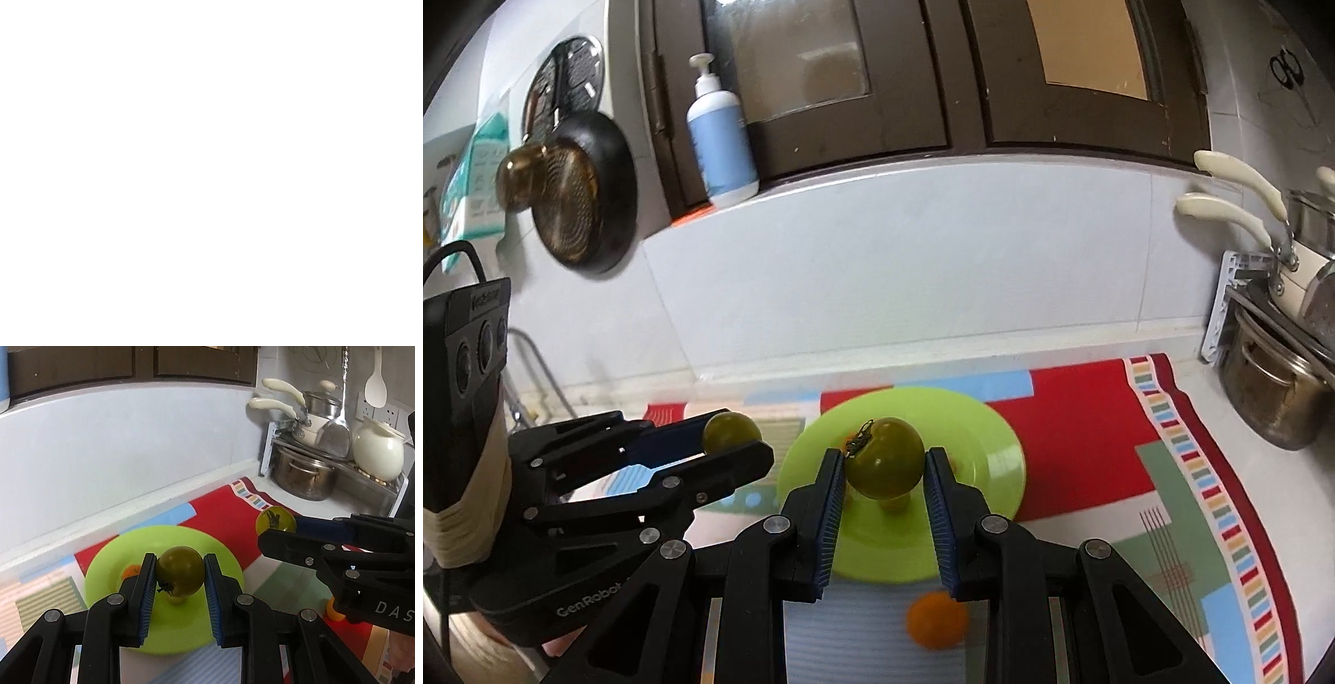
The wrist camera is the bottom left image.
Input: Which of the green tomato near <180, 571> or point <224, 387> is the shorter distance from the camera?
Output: The green tomato near <180, 571>.
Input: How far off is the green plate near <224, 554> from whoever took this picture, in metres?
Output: 0.32 m.
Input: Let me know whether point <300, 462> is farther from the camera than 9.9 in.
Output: Yes.
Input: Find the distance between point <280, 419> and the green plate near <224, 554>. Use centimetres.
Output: 50 cm.
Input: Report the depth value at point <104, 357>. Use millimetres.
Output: 240 mm.
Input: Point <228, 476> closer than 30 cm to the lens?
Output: No.
